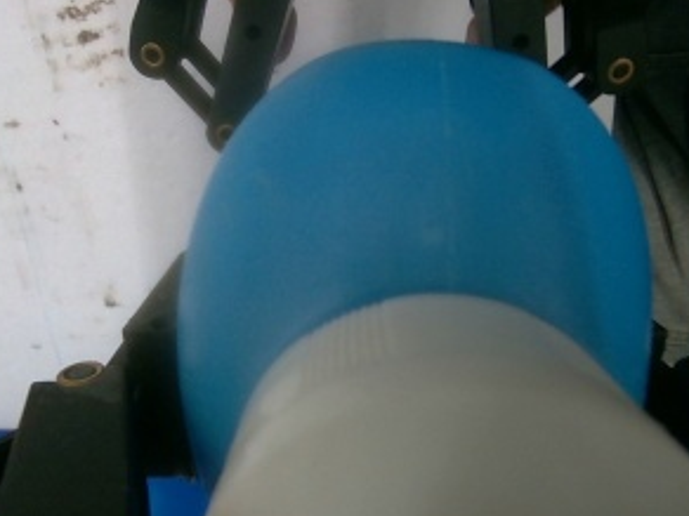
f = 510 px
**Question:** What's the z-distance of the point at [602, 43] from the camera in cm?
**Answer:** 11.7cm

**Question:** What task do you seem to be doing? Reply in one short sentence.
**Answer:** I seem to be gripping or holding a plastic bottle.

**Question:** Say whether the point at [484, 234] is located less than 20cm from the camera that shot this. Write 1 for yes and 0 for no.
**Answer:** 1

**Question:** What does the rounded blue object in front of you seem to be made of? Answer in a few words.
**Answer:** Smooth plastic

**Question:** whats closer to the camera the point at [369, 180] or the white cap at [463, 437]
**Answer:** the white cap at [463, 437]

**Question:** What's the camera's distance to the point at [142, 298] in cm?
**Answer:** 27.5cm

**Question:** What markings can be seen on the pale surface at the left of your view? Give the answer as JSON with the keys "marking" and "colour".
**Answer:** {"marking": "scattered spots and smudges", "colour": "brown"}

